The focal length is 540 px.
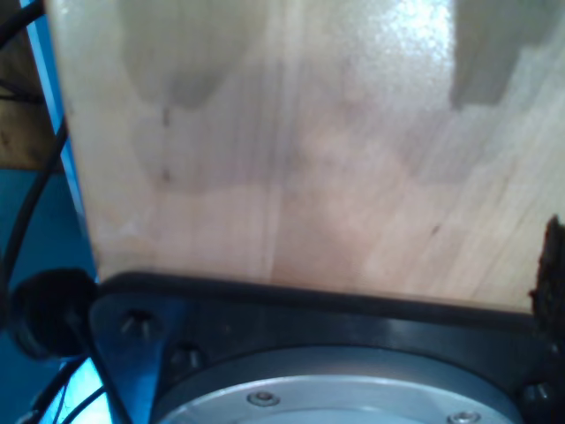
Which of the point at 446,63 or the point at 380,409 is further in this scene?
the point at 380,409

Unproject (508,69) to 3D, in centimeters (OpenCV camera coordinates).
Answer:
(4.0, -2.5, 9.4)

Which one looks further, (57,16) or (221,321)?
(221,321)

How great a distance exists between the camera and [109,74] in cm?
9.8

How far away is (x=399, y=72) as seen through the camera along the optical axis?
95 millimetres

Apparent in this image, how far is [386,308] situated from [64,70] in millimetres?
92

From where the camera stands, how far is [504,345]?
0.142 m

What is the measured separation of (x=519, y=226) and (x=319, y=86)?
0.187 feet

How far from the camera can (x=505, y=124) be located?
10.2cm

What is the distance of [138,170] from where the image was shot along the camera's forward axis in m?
0.112

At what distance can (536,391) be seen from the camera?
0.157 meters

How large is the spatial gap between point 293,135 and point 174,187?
1.14 inches

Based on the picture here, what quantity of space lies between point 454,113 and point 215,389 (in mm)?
88

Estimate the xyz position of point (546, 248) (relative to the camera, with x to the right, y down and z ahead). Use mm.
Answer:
(62, 8, 126)

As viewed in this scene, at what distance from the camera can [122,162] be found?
11.1 centimetres

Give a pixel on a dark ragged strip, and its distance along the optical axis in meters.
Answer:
[551, 274], 0.126 meters

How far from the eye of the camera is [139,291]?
132mm
